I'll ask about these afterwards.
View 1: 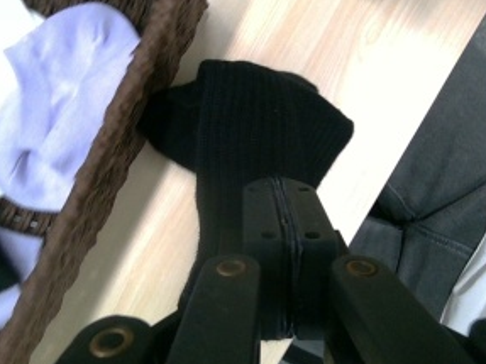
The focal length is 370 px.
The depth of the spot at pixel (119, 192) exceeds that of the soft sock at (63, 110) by 5 centimetres.
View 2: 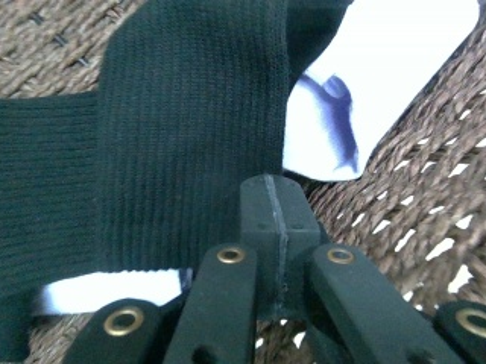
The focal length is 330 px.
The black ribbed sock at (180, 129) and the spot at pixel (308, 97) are 5 centimetres apart.
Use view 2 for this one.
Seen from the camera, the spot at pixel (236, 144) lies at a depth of 11 centimetres.
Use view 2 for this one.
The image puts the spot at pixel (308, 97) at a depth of 13 centimetres.
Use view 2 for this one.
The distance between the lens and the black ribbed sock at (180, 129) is 12 centimetres.
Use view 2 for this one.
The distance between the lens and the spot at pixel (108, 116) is 12 centimetres.
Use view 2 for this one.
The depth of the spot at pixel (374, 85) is 13 centimetres.
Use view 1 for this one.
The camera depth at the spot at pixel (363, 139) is 29 centimetres.
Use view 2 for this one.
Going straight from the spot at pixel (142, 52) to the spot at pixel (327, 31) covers 7 centimetres.
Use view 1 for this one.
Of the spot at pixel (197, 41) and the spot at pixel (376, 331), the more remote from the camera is the spot at pixel (197, 41).
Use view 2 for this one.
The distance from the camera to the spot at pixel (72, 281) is 13 centimetres.
